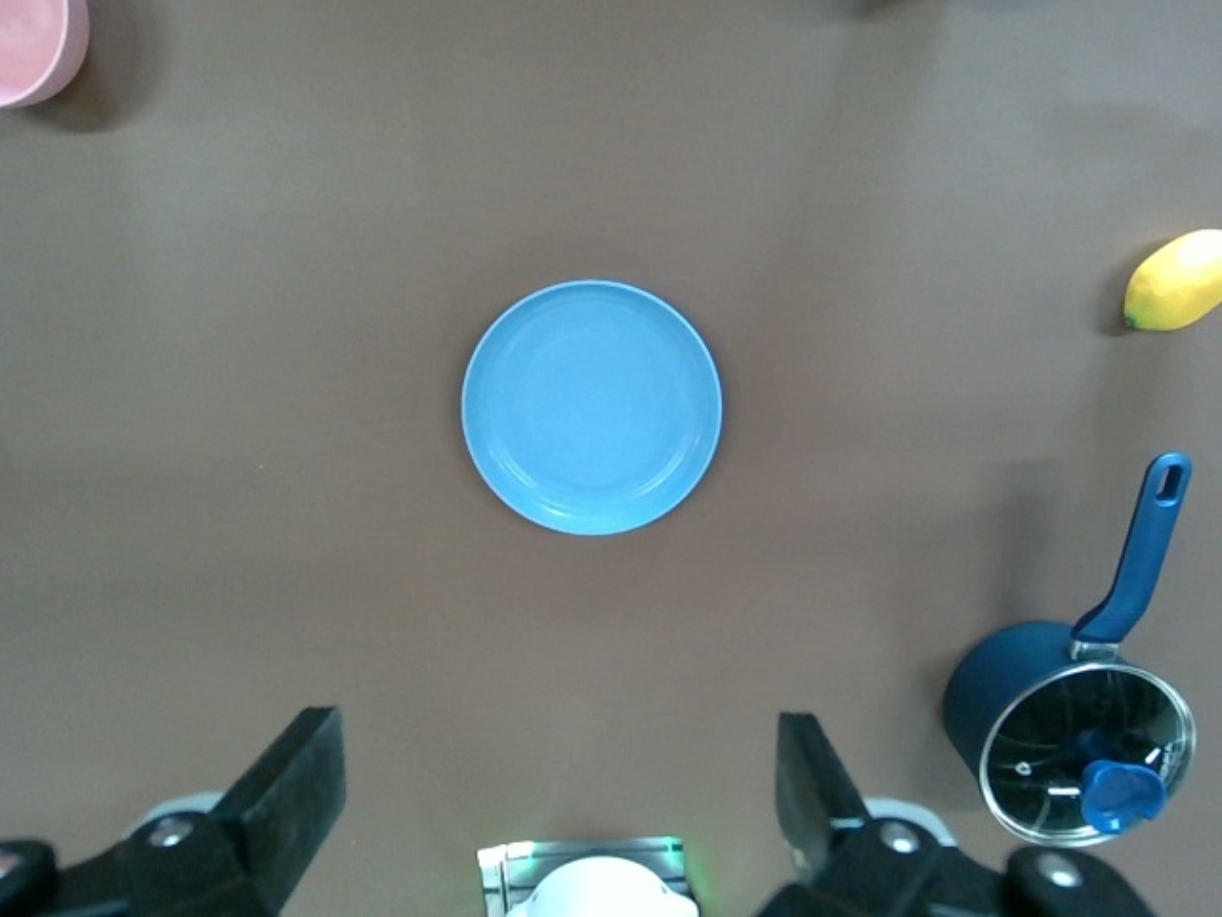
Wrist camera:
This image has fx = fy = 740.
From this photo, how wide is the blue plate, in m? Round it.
0.20 meters.
